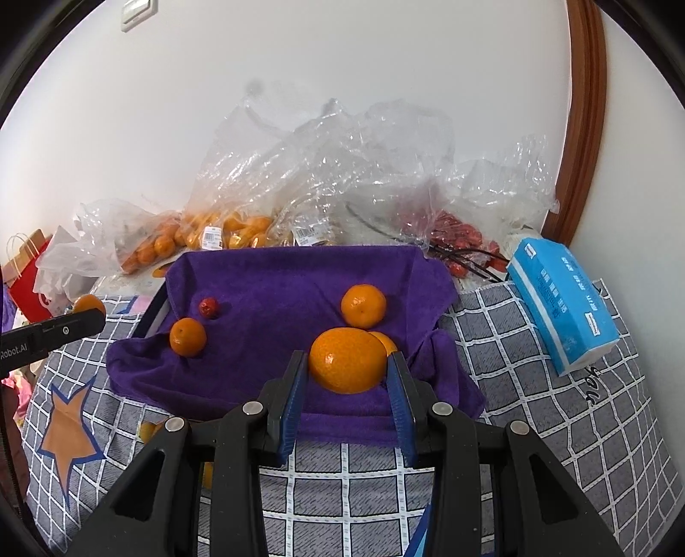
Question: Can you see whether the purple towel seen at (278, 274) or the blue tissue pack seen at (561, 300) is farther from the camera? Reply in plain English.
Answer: Checking the purple towel seen at (278, 274) against the blue tissue pack seen at (561, 300), the farther from the camera turns out to be the purple towel.

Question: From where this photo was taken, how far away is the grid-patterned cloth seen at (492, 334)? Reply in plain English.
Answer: From the viewpoint of this photo, the grid-patterned cloth seen at (492, 334) is 24.6 centimetres away.

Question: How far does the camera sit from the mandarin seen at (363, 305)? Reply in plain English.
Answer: The camera is separated from the mandarin seen at (363, 305) by 24.2 centimetres.

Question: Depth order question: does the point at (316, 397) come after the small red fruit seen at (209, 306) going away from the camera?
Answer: No.

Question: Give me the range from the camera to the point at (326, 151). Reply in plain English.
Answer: The range from the camera to the point at (326, 151) is 28.5 centimetres.

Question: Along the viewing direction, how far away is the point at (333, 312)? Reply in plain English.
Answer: From the lens, the point at (333, 312) is about 27.5 centimetres away.

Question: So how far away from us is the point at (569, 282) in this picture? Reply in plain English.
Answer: The depth at the point at (569, 282) is 20.5 centimetres.

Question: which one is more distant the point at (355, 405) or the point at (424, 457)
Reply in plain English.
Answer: Comparing the point at (355, 405) with the point at (424, 457), the object at greater depth is the point at (355, 405).

